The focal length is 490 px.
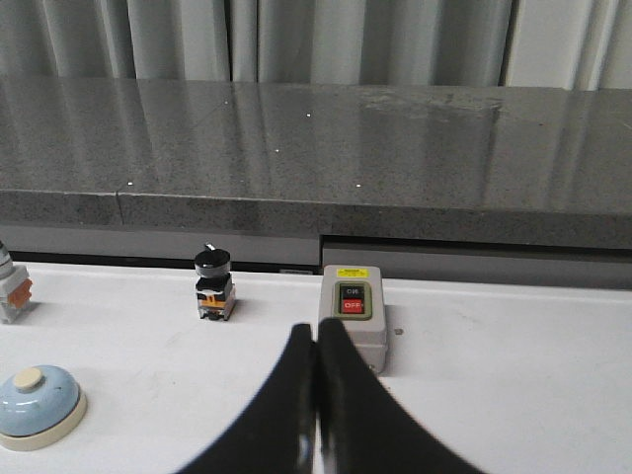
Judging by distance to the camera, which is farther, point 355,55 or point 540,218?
point 355,55

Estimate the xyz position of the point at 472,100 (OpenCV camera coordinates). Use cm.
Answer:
(30.9, -24.2, 94.6)

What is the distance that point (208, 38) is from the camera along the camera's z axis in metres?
1.050

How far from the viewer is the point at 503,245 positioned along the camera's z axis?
0.539 m

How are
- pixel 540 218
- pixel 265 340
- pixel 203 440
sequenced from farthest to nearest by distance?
pixel 540 218 > pixel 265 340 > pixel 203 440

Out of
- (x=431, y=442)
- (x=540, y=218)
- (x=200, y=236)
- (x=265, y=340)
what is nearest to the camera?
(x=431, y=442)

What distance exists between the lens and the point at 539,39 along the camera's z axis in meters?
1.003

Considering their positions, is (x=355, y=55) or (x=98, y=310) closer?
(x=98, y=310)

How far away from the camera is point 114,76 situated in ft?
3.684

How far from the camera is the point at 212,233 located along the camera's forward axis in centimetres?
55.4

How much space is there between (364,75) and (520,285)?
0.694m

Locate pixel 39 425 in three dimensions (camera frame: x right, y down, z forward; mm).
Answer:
(-197, 143, 352)

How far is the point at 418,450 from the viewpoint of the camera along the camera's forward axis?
6.4 cm

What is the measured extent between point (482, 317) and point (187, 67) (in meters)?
0.884

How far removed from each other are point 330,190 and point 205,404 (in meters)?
0.261

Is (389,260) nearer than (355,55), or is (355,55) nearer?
(389,260)

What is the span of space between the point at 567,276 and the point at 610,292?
0.158 ft

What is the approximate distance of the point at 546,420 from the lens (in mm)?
384

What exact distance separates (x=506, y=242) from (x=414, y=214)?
0.101m

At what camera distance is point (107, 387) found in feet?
1.354

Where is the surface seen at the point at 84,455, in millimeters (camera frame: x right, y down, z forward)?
(-165, 166, 354)

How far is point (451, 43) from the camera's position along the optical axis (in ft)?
3.463

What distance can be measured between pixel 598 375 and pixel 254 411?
1.466ft
